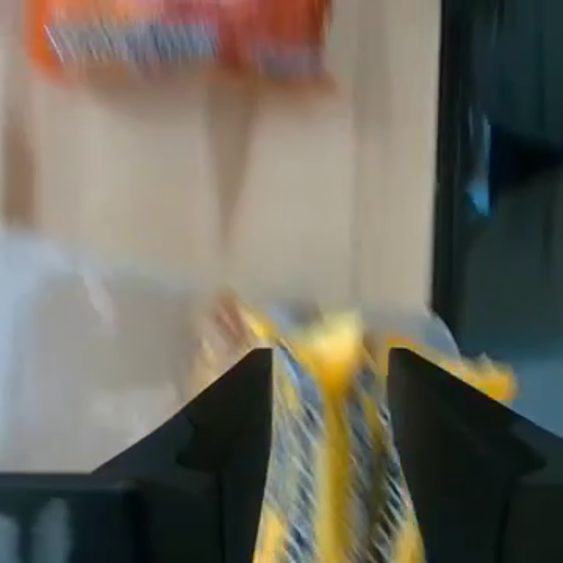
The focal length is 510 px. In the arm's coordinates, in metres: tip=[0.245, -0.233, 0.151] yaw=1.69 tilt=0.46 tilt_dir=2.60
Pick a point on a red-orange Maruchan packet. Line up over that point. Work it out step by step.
Red-orange Maruchan packet: at (254, 39)
Going straight down, the gripper lands at: (221, 326)
Error right in the picture ≈ 0.009 m
Error up in the picture ≈ 0.135 m
Picture right, in the arm's axes = (cos(yaw), sin(yaw)) = (cos(1.69), sin(1.69)) = (-0.119, 0.993)
Picture up, in the arm's axes = (-sin(yaw), cos(yaw)) = (-0.993, -0.119)
Move = error right * picture right + error up * picture up = 0.009 * (-0.119, 0.993) + 0.135 * (-0.993, -0.119) = (-0.135, -0.007) m
Target = tip + move = (0.245, -0.233) + (-0.135, -0.007) = (0.110, -0.240) m
Distance to move = sqrt((-0.135)^2 + (-0.007)^2) = 0.135 m
Lined up before the move (within 0.02 m)? 0.135 >= 0.02, so no
